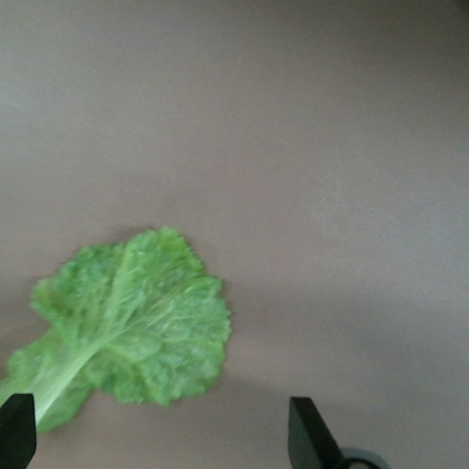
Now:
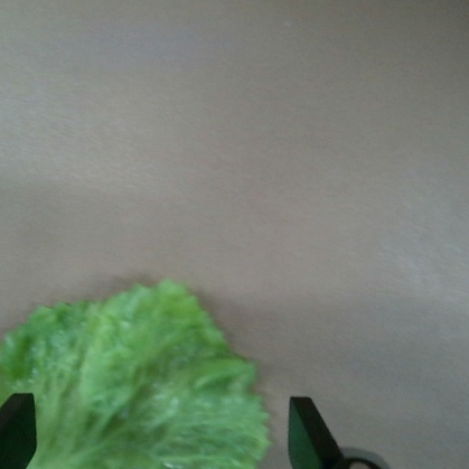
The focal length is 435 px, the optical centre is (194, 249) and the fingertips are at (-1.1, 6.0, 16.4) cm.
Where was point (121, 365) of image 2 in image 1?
[138, 279]
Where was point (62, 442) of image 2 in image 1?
[102, 328]
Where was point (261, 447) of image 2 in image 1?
[226, 332]
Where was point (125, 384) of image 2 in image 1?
[141, 291]
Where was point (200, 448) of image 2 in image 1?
[188, 333]
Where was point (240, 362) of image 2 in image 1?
[211, 278]
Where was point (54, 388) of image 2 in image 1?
[94, 299]
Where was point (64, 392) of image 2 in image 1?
[101, 300]
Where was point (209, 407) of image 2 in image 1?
[193, 306]
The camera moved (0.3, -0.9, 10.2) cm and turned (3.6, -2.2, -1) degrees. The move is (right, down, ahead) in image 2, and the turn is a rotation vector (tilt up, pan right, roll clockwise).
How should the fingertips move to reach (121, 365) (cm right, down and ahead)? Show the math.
Match in image 1: (138, 279)
Lens distortion: small
Corrected for the turn = (138, 279) rotated by (-3.6, 2.2, 1) degrees = (154, 306)
Shift in y = 306 - 365 = -59 px
Pixels from centre = 306 - 249 = 57 px
Depth = (focal length * move down - pixels from centre * move ahead) / shift = (435 * (-0.9) - 57 * 10.2) / (-59) = (-391.5 - 581.4) / (-59) = -972.9 / (-59) = 16.5 cm
Right of the camera = (x - centre x) * depth / focal length = (121 - 194) * 16.5 / 435 = -2.8 cm
Down from the camera = (y - centre y) * depth / focal length = (365 - 249) * 16.5 / 435 = 4.4 cm
From the fingertips = (right, down, depth) - fingertips = (-2.8, 4.4, 16.5) - (-1.1, 6.0, 16.4) = (-1.7, -1.6, 0.1) cm
Between the fingers? maybe
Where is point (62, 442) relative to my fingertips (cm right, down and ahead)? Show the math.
Match in image 1: (102, 328)
Lens distortion: small
Corrected for the turn = (102, 328) rotated by (-3.6, 2.2, 1) degrees = (117, 354)
Shift in y = 354 - 442 = -88 px
Pixels from centre = 354 - 249 = 105 px
Depth = (focal length * move down - pixels from centre * move ahead) / shift = (435 * (-0.9) - 105 * 10.2) / (-88) = (-391.5 - 1071) / (-88) = -1462.5 / (-88) = 16.6 cm
Right of the camera = (x - centre x) * depth / focal length = (62 - 194) * 16.6 / 435 = -5.0 cm
Down from the camera = (y - centre y) * depth / focal length = (442 - 249) * 16.6 / 435 = 7.4 cm
From the fingertips = (right, down, depth) - fingertips = (-5.0, 7.4, 16.6) - (-1.1, 6.0, 16.4) = (-3.9, 1.4, 0.2) cm
Between the fingers? maybe
